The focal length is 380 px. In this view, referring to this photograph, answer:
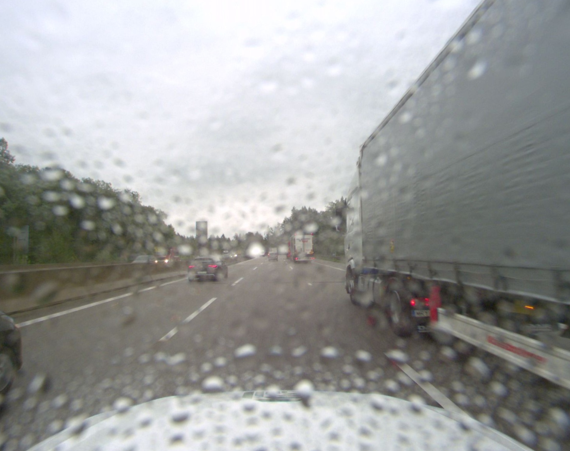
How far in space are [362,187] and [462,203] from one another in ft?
16.4

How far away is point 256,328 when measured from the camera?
7.28m

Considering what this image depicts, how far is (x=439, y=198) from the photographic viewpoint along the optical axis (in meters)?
4.98

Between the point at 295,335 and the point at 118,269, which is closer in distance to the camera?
the point at 295,335

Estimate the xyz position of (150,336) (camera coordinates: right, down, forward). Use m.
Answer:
(-2.49, 2.03, 6.72)

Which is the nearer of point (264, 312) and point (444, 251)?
point (444, 251)

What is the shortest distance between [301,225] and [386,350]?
45.1 m

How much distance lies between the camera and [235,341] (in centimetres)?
637

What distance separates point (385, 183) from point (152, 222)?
200 ft

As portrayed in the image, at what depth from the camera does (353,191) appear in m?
10.2

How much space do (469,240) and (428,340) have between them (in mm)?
1913

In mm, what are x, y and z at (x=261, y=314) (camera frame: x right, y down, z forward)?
(-601, 2143, 9027)

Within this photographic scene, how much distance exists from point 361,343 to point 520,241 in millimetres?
3298

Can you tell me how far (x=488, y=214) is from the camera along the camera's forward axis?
3.84 m

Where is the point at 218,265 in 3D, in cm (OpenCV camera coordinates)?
(-337, 204, 1854)

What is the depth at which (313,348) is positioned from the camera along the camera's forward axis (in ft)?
18.9

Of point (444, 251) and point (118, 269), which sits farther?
point (118, 269)

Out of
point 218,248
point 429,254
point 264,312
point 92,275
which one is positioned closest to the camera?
point 429,254

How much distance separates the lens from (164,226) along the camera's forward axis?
209 feet

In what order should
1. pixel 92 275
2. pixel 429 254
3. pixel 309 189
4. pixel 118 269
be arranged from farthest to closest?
pixel 309 189, pixel 118 269, pixel 92 275, pixel 429 254

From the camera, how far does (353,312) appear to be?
363 inches

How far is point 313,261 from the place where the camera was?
50.4 m

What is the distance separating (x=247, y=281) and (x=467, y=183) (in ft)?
53.7
